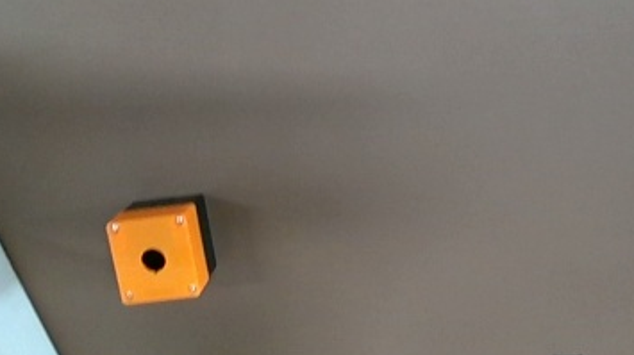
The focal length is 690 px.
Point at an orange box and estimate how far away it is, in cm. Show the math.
Pixel: (161, 243)
Edges: (112, 257), (211, 243)
Size in the image = √((211 − 112)² + (257 − 243)²) = 100 px
Real size ≈ 8.7 cm
Distance from the camera = focal length × real size ÷ size in the image = 690 × 8.7 ÷ 100 = 60.0 cm
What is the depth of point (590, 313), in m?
0.689
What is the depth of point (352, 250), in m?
0.678
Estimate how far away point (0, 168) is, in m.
0.662
